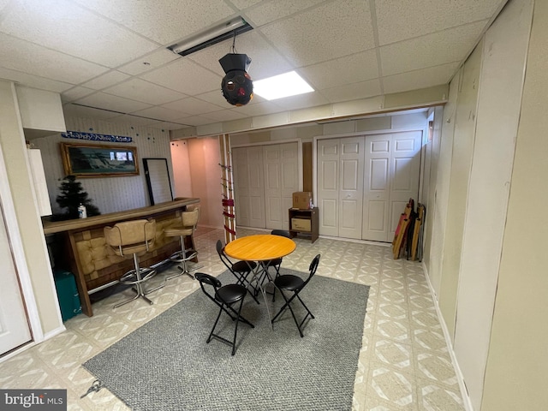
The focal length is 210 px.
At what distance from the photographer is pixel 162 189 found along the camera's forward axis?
480 centimetres

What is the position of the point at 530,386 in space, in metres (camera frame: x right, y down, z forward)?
(1.08, 0.76, 0.91)

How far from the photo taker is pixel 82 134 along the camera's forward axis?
3.57 metres

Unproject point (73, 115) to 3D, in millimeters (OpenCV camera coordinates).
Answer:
(-3200, -1440, 3426)

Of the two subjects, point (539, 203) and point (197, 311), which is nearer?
point (539, 203)

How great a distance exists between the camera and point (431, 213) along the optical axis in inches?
124

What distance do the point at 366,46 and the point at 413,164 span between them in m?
3.11

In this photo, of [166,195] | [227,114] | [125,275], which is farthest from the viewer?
[166,195]

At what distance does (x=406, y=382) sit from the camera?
5.43ft

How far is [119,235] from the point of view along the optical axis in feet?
8.54

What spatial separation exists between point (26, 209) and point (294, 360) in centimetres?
295

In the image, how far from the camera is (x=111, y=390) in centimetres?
166

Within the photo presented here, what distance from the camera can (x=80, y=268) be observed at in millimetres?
2541

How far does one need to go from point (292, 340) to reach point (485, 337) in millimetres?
1455

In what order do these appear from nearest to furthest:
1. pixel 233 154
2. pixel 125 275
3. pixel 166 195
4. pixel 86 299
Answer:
1. pixel 86 299
2. pixel 125 275
3. pixel 166 195
4. pixel 233 154

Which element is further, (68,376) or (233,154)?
(233,154)

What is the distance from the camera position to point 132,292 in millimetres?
3090

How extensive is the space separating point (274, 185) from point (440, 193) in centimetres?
366

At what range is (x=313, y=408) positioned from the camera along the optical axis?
58.5 inches

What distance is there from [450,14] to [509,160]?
3.33ft

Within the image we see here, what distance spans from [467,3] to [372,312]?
271cm

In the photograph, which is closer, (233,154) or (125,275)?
(125,275)

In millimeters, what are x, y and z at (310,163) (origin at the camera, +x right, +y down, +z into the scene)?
(856, -997, 5059)
